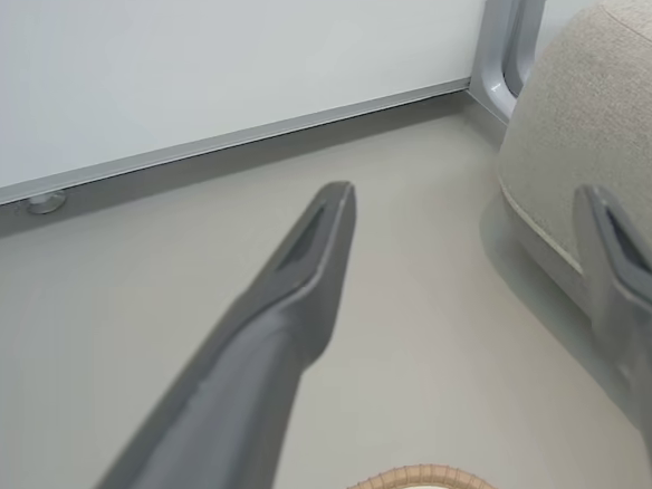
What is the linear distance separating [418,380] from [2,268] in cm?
43.1

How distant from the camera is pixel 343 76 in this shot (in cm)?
66.6

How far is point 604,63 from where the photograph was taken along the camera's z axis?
392mm

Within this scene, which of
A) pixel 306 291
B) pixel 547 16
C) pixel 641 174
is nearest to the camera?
pixel 306 291

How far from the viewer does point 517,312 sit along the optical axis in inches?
23.12

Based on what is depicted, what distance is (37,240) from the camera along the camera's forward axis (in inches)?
25.58

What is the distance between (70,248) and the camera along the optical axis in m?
0.644

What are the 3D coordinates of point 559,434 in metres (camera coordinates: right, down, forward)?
(0.218, 0.180, 0.499)

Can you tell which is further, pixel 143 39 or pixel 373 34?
pixel 373 34

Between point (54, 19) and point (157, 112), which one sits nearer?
point (54, 19)

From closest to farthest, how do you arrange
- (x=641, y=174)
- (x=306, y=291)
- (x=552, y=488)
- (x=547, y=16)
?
(x=306, y=291) < (x=641, y=174) < (x=552, y=488) < (x=547, y=16)

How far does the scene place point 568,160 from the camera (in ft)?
1.444

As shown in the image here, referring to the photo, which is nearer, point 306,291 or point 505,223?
point 306,291

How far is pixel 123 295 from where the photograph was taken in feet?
1.979

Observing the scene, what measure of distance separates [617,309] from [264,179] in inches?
26.07

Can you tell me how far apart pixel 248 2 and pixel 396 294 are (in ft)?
1.118

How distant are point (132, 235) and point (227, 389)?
61.6 cm

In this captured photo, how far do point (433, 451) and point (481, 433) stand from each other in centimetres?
4.8

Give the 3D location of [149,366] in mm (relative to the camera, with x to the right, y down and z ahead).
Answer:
(-155, 108, 553)

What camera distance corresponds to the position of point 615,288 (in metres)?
0.077

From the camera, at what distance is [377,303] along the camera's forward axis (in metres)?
0.597

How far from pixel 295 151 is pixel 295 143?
16mm

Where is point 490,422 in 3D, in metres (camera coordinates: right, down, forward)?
(0.154, 0.167, 0.510)
